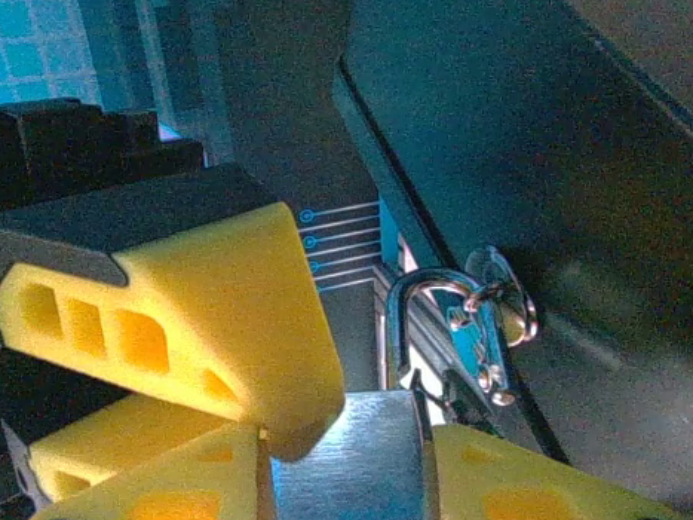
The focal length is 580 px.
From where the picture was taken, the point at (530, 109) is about 10.5 centimeters away.
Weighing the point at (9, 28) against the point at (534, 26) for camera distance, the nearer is the point at (534, 26).
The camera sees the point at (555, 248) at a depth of 10.7 centimeters.
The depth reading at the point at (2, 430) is 13.3 centimeters.
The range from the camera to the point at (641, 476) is 9.6 centimeters.
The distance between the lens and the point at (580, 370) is 10.6 centimeters.
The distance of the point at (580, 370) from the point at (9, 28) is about 61.9 centimeters.
